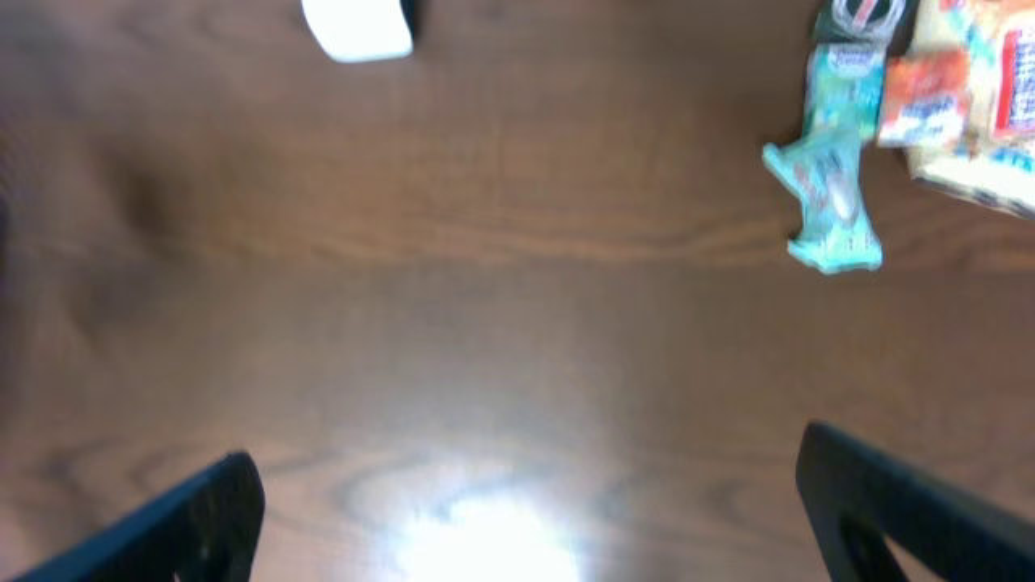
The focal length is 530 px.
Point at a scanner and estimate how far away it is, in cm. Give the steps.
Position in the image: (359, 29)
Endpoints: (311, 31), (416, 31)
Span in pixels = 416 - 311 = 105 px
Real span ~ 9.6 cm
Distance from the camera = focal length * real span / span in pixels = 530 * 9.6 / 105 = 48.5 cm
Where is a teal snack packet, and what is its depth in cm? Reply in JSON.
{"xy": [833, 178], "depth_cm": 41.3}
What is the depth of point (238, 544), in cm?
8.7
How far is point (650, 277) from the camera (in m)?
0.467
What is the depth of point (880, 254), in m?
0.426
